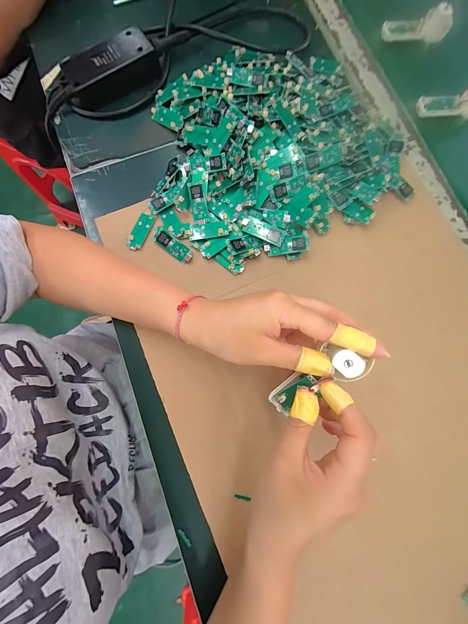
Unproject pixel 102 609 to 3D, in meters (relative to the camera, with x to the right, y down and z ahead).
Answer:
(-0.096, 0.217, 0.185)

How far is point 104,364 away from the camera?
13.97 inches

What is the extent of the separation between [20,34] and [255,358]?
1.821ft

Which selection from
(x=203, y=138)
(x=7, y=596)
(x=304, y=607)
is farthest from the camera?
(x=203, y=138)

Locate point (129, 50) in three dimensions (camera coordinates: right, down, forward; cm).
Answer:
(-12.9, -32.3, 30.8)

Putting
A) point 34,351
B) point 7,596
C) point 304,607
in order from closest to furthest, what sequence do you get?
point 7,596 → point 34,351 → point 304,607

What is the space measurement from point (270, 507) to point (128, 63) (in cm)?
48.8

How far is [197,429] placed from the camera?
0.870 ft

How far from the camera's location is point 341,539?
0.267 m

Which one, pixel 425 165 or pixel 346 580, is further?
pixel 425 165

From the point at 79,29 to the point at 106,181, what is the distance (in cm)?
24.4

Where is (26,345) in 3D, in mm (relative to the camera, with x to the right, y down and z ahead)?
(-176, 28, 213)

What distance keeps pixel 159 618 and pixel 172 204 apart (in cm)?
116.1

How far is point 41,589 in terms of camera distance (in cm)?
15.7

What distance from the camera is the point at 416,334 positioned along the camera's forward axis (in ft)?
1.049

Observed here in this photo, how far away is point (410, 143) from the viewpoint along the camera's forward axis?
0.331m

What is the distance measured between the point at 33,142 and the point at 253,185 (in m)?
0.601

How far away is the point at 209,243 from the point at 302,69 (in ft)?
0.904

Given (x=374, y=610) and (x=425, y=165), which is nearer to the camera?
(x=374, y=610)

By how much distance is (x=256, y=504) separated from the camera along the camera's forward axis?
18.0 centimetres

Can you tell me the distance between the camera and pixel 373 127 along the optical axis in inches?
11.90

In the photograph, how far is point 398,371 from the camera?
32.0 centimetres

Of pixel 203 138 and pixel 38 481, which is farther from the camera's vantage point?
pixel 203 138
